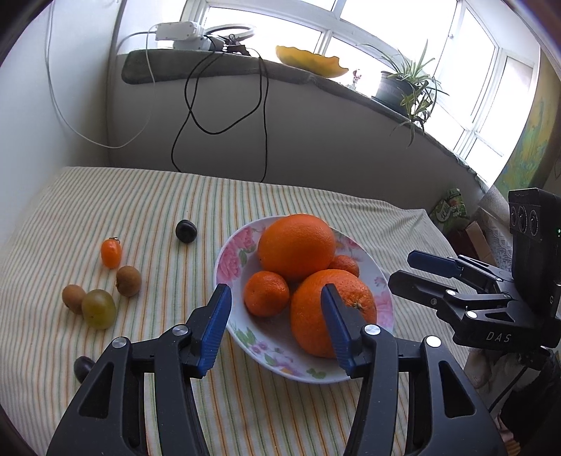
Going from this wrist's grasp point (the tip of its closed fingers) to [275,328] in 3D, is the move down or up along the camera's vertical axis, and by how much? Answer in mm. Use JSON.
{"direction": "down", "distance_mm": 43}

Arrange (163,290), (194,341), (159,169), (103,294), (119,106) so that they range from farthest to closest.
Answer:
1. (159,169)
2. (119,106)
3. (163,290)
4. (103,294)
5. (194,341)

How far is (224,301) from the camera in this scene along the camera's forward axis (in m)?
0.103

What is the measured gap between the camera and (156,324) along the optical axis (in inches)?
5.81

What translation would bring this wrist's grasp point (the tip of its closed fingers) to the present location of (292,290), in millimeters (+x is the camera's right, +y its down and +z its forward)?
(15, 14, 46)

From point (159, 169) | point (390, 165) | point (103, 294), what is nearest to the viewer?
point (103, 294)

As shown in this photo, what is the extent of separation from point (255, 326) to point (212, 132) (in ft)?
1.399

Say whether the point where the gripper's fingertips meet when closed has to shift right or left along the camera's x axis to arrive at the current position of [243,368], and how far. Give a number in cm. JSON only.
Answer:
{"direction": "left", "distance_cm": 2.4}

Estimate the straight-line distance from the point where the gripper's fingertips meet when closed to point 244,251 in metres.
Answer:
0.079

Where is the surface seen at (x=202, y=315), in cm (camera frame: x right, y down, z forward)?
(-3.3, 3.7, 8.8)

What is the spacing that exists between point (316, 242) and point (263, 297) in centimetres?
6.3

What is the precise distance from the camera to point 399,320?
0.212 meters

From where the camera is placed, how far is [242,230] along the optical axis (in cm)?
20.8

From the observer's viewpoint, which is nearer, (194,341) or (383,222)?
(194,341)

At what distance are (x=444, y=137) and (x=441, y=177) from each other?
4.126 feet

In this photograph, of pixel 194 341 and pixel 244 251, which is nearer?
pixel 194 341

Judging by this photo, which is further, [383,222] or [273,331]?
[383,222]

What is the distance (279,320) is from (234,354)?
0.161 feet

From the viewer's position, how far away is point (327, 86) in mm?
395

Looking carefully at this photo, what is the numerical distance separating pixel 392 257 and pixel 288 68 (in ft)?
1.386

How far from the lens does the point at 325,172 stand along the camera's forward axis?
568 millimetres

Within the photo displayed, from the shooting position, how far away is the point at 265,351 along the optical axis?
0.443 ft

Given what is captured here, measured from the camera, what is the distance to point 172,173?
29.1 centimetres

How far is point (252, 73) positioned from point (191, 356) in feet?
1.552

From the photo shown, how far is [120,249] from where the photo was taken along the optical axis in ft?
0.567

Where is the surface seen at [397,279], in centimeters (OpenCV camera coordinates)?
(8.7, 3.3, 13.4)

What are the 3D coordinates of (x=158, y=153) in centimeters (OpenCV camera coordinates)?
(-28.1, -19.1, 43.9)
